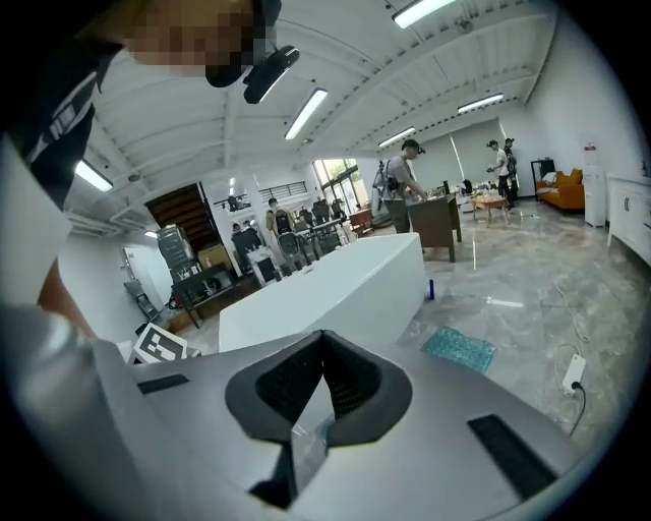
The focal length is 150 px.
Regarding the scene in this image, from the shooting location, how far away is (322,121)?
8.405 feet

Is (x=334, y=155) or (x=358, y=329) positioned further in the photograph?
(x=334, y=155)

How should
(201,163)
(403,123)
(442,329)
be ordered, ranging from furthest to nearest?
1. (403,123)
2. (201,163)
3. (442,329)

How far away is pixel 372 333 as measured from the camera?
0.74m

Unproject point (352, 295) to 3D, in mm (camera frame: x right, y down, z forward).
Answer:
(110, 172, 648)

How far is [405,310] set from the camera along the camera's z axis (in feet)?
3.12

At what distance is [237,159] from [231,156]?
147mm

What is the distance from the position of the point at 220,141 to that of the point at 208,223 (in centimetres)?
256.4

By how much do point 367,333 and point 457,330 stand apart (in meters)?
0.64

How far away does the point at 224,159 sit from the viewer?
242.2cm

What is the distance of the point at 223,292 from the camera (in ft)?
8.04

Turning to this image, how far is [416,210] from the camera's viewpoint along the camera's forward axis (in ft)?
5.24

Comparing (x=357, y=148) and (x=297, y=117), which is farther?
(x=357, y=148)

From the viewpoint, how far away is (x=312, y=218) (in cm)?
440.0

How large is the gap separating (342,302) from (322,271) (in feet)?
1.57

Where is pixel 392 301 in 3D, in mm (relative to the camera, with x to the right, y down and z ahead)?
(382, 268, 841)

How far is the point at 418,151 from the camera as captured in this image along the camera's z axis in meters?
1.57

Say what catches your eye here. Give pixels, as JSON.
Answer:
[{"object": "mat", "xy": [460, 349]}]
